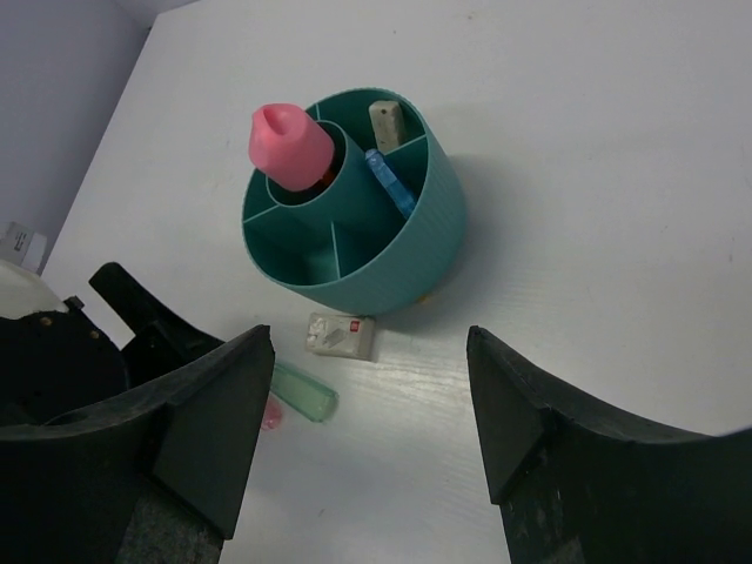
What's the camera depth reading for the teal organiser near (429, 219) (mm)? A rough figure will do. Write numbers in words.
two hundred seventy-five millimetres
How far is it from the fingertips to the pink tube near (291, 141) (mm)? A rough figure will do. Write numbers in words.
one hundred forty-one millimetres
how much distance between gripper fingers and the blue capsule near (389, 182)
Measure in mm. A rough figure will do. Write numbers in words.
one hundred fifty-one millimetres
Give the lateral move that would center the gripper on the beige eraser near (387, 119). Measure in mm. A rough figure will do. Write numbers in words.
right: five millimetres
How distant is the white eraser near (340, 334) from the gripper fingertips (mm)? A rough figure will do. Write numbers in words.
two hundred ten millimetres
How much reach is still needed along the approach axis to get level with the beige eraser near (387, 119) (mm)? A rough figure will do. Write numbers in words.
one hundred ninety-eight millimetres
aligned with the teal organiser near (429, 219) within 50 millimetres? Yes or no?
no
